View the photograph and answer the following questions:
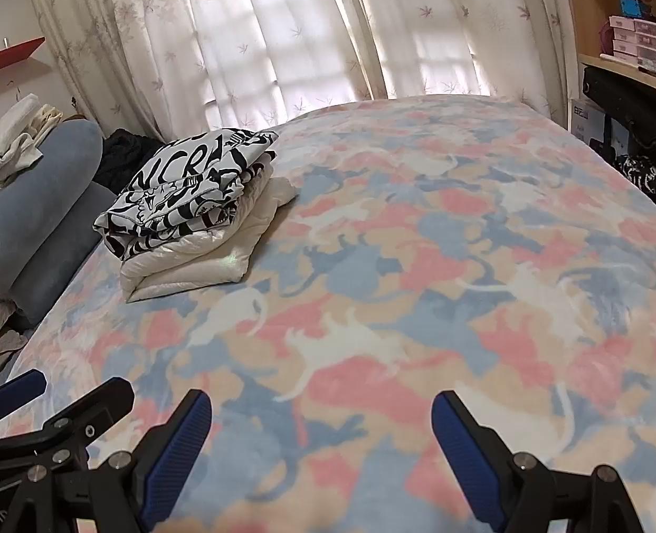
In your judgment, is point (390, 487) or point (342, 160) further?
point (342, 160)

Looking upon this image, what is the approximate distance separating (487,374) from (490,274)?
146 mm

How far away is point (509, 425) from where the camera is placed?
0.741 feet

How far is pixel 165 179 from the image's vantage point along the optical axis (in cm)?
52.0

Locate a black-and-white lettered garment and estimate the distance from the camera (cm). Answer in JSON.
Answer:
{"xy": [194, 185], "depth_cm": 45.9}

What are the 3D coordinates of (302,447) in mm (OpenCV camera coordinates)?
(-23, 160, 255)

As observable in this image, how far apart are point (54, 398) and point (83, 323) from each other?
18.3 cm

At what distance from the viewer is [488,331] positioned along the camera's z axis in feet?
1.023

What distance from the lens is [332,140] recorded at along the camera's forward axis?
33.40 inches

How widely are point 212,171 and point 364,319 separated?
33.6 centimetres

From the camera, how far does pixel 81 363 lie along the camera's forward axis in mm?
418

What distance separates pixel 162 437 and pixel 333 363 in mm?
266

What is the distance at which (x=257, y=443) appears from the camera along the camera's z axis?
267 mm

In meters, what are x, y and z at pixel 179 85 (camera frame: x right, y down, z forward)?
(-0.629, -0.807, 1.144)

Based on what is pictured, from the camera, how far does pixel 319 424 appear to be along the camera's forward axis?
27.2cm

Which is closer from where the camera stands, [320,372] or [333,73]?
[320,372]

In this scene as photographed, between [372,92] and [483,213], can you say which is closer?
[483,213]

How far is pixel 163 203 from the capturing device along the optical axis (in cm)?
46.3
